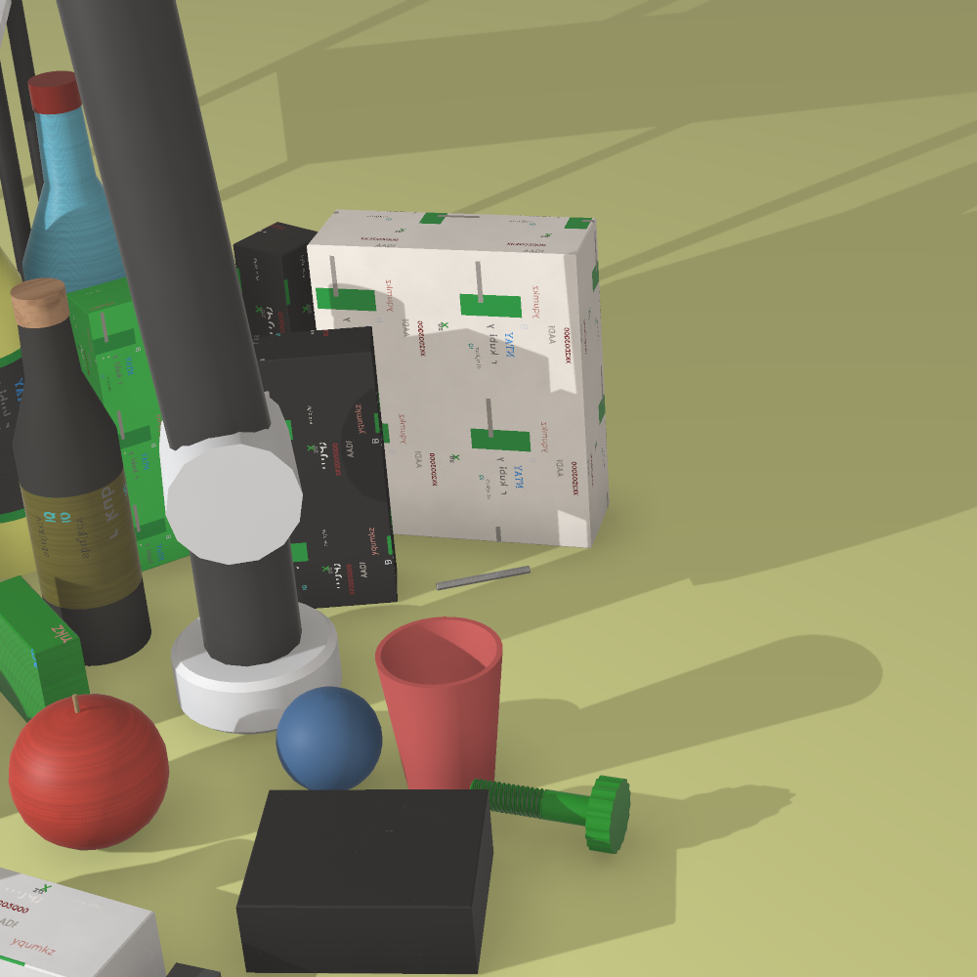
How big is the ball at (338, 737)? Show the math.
Actual size: about 5.5 cm
Opposite edges: (276, 737), (381, 737)
Size in pixels = 381 - 276 = 105 px
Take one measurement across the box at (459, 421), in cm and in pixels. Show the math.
Actual size: about 20.8 cm
Opposite edges: (450, 213), (465, 538)
Size in pixels = sqrt((465 - 450)^2 + (538 - 213)^2) = 325 px
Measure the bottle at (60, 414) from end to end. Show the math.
Actual size: about 23.6 cm
Opposite edges: (35, 280), (107, 664)
Size in pixels = sqrt((107 - 35)^2 + (664 - 280)^2) = 391 px
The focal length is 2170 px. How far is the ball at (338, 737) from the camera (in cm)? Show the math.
Distance = focal length * actual size / size in pixels = 2170 * 5.5 / 105 = 113.7 cm
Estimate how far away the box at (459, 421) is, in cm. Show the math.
Distance = focal length * actual size / size in pixels = 2170 * 20.8 / 325 = 138.9 cm
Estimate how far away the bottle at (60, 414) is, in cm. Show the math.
Distance = focal length * actual size / size in pixels = 2170 * 23.6 / 391 = 131.0 cm
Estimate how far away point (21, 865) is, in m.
1.128
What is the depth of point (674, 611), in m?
1.297
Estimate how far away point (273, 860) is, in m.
1.051
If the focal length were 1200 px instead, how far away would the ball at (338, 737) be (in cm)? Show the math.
Distance = focal length * actual size / size in pixels = 1200 * 5.5 / 105 = 62.9 cm
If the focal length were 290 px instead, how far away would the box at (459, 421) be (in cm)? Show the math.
Distance = focal length * actual size / size in pixels = 290 * 20.8 / 325 = 18.6 cm
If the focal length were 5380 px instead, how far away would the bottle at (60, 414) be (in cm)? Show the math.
Distance = focal length * actual size / size in pixels = 5380 * 23.6 / 391 = 324.7 cm
